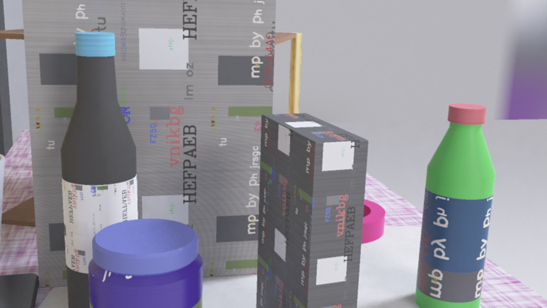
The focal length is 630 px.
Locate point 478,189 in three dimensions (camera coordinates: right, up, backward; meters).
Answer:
(0.168, -0.029, -0.516)

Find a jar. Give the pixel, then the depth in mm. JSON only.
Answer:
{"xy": [146, 266], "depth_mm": 402}

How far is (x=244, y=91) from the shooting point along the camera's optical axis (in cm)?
57.0

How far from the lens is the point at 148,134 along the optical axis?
561 millimetres

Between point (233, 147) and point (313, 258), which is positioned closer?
point (313, 258)

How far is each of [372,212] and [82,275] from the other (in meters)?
0.351

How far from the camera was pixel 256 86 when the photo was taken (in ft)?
1.875

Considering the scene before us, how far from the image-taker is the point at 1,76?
74.51 inches

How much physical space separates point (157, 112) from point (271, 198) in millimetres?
146

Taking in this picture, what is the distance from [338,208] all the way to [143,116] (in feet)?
0.729

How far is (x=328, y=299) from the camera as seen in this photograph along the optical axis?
42.9cm

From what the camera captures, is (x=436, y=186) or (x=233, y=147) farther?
(x=233, y=147)

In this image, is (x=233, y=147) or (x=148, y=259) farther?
(x=233, y=147)

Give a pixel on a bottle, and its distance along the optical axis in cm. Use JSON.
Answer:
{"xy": [456, 214], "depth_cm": 52.1}

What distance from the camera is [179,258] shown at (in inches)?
16.25

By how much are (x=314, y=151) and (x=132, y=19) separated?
0.228 metres

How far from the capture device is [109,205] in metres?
0.503

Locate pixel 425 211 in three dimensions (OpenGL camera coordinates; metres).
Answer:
(0.131, -0.049, -0.544)

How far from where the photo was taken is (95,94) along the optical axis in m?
0.493
